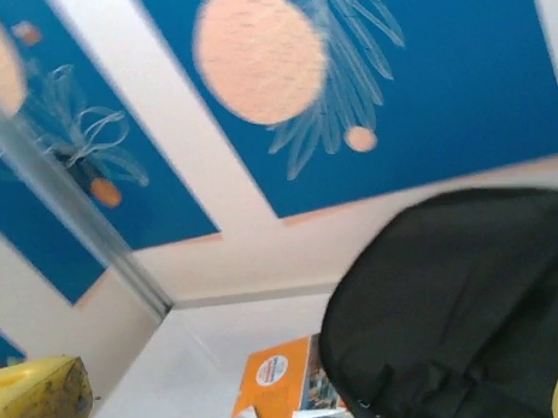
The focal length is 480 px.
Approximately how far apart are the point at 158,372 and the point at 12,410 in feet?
2.567

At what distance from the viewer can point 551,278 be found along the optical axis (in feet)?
1.268

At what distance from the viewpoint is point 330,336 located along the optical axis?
0.514 m

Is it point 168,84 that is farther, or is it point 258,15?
point 168,84

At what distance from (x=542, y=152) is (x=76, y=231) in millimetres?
791

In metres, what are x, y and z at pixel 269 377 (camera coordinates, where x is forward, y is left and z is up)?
(0.634, 0.013, -0.226)

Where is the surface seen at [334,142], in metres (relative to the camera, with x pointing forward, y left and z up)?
(0.606, -0.071, 0.085)

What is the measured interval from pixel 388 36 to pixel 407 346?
1.058 feet

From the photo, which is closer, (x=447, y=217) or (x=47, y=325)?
(x=447, y=217)

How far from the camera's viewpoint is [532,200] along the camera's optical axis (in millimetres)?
473

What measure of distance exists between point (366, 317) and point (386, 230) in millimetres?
116

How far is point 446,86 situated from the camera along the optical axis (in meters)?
0.502

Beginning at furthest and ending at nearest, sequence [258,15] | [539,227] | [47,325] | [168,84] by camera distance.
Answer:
[47,325] > [168,84] > [258,15] > [539,227]

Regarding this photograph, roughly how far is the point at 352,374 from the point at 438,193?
0.253 metres

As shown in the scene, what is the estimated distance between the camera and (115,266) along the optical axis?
0.953m

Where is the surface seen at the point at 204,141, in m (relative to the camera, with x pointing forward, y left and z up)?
(0.695, 0.107, 0.097)

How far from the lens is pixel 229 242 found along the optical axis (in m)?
0.814

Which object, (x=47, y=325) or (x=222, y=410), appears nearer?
(x=222, y=410)

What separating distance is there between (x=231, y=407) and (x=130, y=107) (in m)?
0.450

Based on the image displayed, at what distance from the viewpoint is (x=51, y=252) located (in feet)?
2.859

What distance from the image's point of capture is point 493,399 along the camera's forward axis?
1.212 ft

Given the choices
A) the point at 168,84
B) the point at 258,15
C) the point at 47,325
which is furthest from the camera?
the point at 47,325

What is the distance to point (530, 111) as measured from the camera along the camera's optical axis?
1.575 ft
